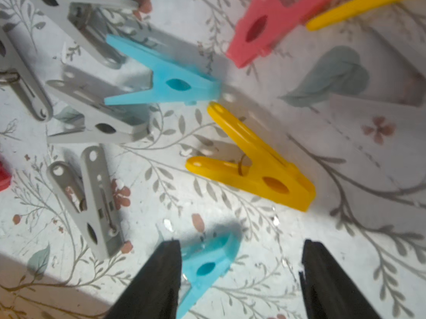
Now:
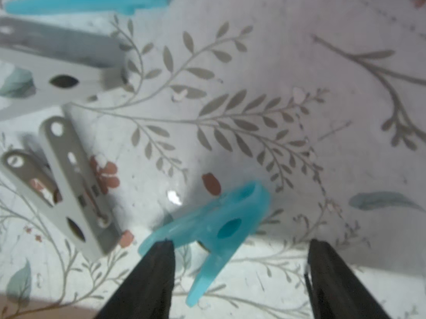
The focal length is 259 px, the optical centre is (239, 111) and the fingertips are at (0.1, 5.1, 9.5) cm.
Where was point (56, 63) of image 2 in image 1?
[103, 115]
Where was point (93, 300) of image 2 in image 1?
[92, 288]
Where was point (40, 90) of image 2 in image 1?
[88, 129]
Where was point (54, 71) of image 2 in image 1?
[101, 120]
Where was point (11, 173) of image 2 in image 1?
[52, 178]
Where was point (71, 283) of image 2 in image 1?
[78, 271]
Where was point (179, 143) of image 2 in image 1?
[179, 186]
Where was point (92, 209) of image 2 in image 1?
[106, 221]
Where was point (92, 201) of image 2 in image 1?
[107, 214]
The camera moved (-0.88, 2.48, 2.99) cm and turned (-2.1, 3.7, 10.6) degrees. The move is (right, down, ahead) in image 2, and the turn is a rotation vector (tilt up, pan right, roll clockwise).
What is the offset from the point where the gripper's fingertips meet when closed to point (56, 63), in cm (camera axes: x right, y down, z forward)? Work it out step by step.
Match in image 1: (103, 115)
Lens distortion: small
With the camera's turn undone = (103, 115) rotated by (2.1, -3.7, -10.6) degrees = (84, 133)
Parallax in y = 133 - 63 = 70 px
Pixels from centre = 133 - 111 = 22 px
Depth = (focal length * move down - pixels from centre * move ahead) / parallax = (259 * 2.48 - 22 * 2.99) / 70 = (642.32 - 65.78) / 70 = 576.54 / 70 = 8.2 cm
Right of the camera = (x - centre x) * depth / focal length = (56 - 239) * 8.2 / 259 = -5.8 cm
Down from the camera = (y - centre y) * depth / focal length = (63 - 111) * 8.2 / 259 = -1.5 cm
From the fingertips = (right, down, depth) - fingertips = (-5.8, -1.5, 8.2) - (0.1, 5.1, 9.5) = (-5.9, -6.6, -1.3) cm
Between the fingers? no
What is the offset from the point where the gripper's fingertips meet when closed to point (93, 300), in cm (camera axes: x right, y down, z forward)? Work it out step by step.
Match in image 1: (92, 288)
Lens distortion: small, but non-square pixels can throw off triangulation
Depth ≈ 12.7 cm
Right of the camera ≈ -7.2 cm
Down from the camera ≈ 8.7 cm
From the fingertips = (right, down, depth) - fingertips = (-7.2, 8.7, 12.7) - (0.1, 5.1, 9.5) = (-7.3, 3.6, 3.2) cm
Between the fingers? no
